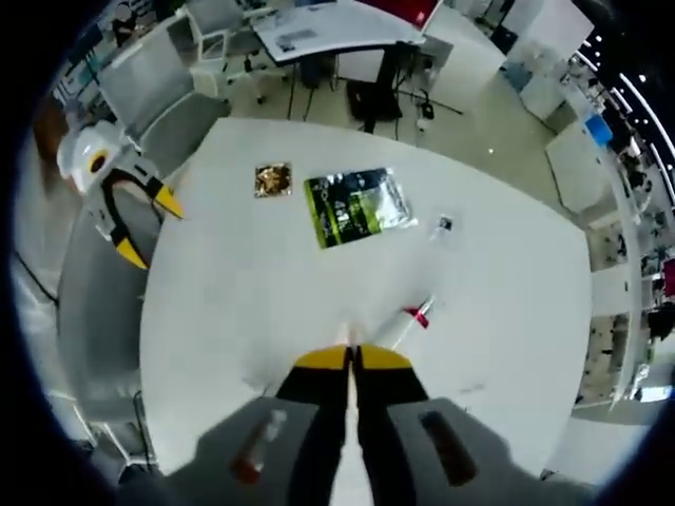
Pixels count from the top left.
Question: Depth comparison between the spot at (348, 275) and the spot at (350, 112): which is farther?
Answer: spot at (350, 112)

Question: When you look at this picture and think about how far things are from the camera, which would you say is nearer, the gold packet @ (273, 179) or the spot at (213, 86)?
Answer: gold packet @ (273, 179)

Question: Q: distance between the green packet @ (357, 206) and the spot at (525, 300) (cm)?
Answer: 39.6

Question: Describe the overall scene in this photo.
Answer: A fisheye view looks down on a white table with a few small items scattered on it, including a green and black packet, a small gold-brown square packet and a white tube-like object with a red band. A gripper with yellow-tipped jaws reaches in from the bottom, and a second white gripper with yellow tips is at the left. Office chairs, another table and a cluttered workspace fill the background.

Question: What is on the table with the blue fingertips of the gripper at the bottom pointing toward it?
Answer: The fingertips are yellow, not blue.

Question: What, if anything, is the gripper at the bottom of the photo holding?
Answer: It does not appear to be holding anything; its yellow-tipped jaws are close together.

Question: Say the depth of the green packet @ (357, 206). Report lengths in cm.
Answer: 34.2

